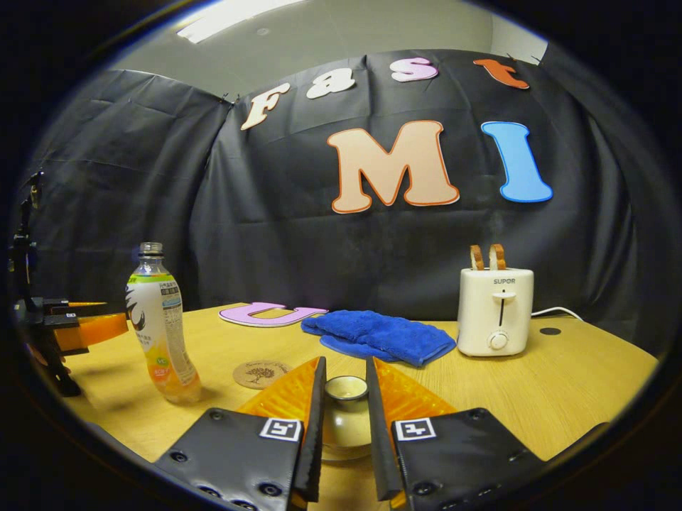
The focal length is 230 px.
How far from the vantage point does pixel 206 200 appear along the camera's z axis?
3.168 feet

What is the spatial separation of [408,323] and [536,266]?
0.410m

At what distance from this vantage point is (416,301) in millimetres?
652

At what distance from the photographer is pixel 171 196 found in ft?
2.759

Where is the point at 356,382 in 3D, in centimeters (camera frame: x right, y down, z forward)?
(0.9, 8.1, 11.0)

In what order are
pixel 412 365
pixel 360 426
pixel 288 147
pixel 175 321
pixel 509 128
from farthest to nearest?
1. pixel 288 147
2. pixel 509 128
3. pixel 412 365
4. pixel 175 321
5. pixel 360 426

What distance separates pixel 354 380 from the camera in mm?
112

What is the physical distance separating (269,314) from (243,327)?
0.490 feet

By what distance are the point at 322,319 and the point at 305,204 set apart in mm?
472

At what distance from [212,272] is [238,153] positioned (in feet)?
2.231

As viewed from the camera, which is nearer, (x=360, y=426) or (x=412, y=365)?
(x=360, y=426)

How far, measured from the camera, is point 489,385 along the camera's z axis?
0.754 ft

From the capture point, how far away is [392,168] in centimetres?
62.7

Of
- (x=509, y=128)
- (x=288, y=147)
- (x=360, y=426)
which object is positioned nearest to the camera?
(x=360, y=426)

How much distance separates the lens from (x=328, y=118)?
734 millimetres

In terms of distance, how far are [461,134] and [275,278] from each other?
35.10 inches

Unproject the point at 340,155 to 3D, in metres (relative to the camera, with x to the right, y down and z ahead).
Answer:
(-0.003, -0.376, 0.691)

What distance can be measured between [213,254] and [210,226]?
15.1cm

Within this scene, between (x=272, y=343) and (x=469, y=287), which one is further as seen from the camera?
(x=272, y=343)

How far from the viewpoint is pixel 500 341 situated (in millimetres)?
293

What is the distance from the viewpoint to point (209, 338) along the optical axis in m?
0.457

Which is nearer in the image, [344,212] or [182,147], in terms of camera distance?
[344,212]

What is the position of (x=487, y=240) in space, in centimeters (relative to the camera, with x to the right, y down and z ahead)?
(40.7, -4.8, 53.9)
